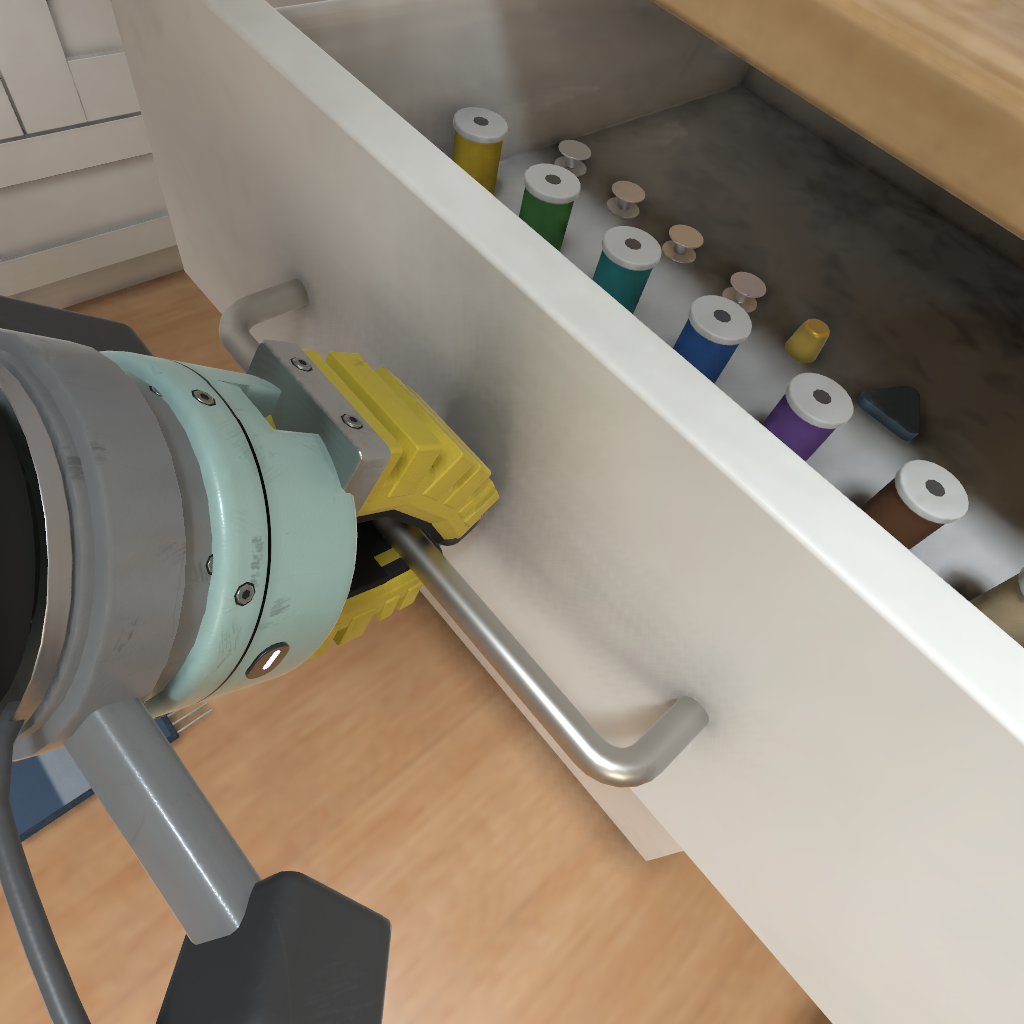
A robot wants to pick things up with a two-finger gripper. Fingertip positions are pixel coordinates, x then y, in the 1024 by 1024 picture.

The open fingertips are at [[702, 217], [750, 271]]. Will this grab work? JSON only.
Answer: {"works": false, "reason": "misses"}

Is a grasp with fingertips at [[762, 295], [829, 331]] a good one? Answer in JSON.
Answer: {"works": false, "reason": "finger_hits_object"}

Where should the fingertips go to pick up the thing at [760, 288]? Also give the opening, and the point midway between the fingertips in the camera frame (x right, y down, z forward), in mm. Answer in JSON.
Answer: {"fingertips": [[706, 279], [774, 313]], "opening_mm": 42, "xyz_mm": [128, -121, 374]}

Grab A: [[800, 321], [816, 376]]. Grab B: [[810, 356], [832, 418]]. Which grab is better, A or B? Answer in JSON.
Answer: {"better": "A", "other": "finger_hits_object"}

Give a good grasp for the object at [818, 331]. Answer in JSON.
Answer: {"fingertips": [[772, 328], [834, 366]]}

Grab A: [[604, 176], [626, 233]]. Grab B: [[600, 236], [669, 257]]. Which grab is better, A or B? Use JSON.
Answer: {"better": "A", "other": "misses"}

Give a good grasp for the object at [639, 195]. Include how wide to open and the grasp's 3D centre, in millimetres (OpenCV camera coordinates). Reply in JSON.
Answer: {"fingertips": [[591, 193], [656, 215]], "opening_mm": 42, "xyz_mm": [67, -186, 402]}

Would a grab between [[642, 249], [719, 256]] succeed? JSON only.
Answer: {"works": true}

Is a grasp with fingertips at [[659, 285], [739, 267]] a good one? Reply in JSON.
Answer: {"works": false, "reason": "misses"}

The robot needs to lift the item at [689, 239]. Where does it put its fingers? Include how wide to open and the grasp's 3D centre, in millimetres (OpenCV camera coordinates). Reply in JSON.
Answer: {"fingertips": [[646, 235], [713, 263]], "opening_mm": 42, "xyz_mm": [98, -153, 388]}

